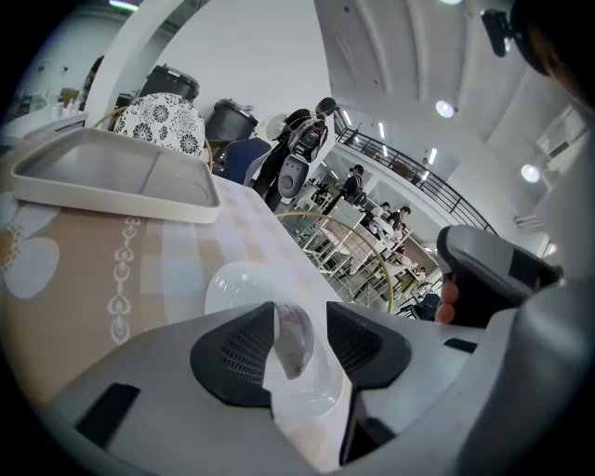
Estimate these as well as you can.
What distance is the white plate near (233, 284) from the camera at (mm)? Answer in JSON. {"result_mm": 137}
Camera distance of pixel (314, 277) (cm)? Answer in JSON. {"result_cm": 25.1}
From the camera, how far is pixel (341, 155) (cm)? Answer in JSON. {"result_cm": 504.9}
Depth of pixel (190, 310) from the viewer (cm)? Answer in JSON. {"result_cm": 9.4}
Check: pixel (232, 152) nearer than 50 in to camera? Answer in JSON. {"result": true}
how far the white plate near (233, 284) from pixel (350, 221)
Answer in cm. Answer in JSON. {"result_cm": 131.8}
